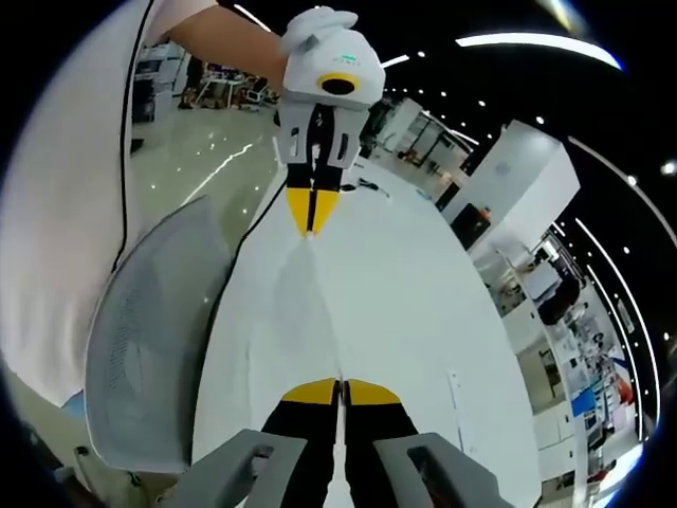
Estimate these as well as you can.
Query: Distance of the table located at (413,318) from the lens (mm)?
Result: around 596 millimeters
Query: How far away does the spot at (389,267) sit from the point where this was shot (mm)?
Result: around 706 millimeters
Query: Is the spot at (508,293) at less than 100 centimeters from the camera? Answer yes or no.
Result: no
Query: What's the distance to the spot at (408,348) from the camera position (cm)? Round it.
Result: around 51 centimeters
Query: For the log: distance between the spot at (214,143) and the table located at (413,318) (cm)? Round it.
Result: around 395 centimeters
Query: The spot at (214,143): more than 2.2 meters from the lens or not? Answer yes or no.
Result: yes
